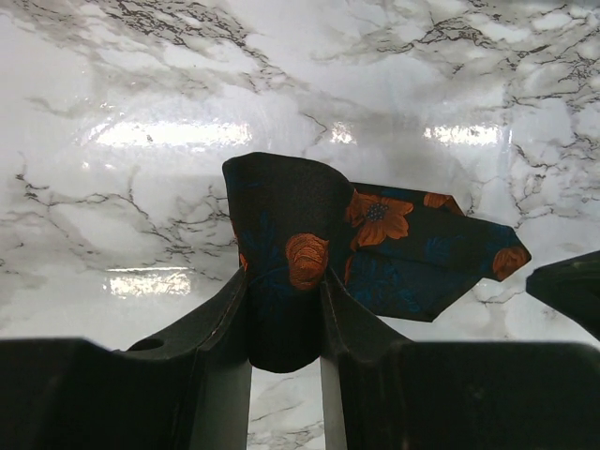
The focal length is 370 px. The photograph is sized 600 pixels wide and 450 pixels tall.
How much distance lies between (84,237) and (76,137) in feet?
0.17

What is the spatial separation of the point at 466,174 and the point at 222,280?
15.6 cm

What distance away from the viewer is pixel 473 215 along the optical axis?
223 mm

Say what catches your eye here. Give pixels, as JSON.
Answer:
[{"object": "tie", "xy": [412, 253]}]

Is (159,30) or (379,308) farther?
(379,308)

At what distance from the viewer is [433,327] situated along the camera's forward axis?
0.23 meters

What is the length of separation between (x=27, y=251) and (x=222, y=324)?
0.528ft

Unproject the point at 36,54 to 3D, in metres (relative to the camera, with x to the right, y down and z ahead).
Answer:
(-0.129, -0.085, 0.176)

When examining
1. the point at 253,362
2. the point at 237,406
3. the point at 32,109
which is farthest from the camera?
the point at 32,109

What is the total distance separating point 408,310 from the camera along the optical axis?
0.22 m

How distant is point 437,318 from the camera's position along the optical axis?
23.1 centimetres

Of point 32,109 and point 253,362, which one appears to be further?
point 32,109

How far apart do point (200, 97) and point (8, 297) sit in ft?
0.48

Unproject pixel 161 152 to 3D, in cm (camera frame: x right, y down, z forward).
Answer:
(-7.4, -4.0, 19.1)

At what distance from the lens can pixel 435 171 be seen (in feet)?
0.70

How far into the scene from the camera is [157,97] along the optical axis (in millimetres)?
187

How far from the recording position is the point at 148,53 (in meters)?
0.18

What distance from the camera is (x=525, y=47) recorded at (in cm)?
21.1
